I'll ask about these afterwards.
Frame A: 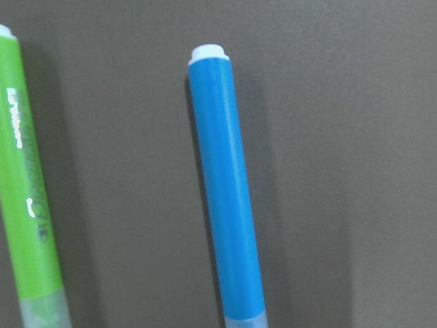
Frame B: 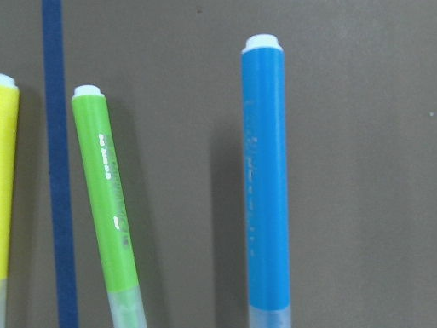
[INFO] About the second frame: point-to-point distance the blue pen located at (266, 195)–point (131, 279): 8cm
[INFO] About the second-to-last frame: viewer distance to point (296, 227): 15cm
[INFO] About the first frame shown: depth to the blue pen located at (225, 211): 14cm
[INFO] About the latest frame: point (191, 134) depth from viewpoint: 20cm
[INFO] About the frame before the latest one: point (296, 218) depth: 15cm
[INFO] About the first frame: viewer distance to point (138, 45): 15cm
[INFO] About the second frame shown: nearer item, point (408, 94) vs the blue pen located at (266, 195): the blue pen located at (266, 195)
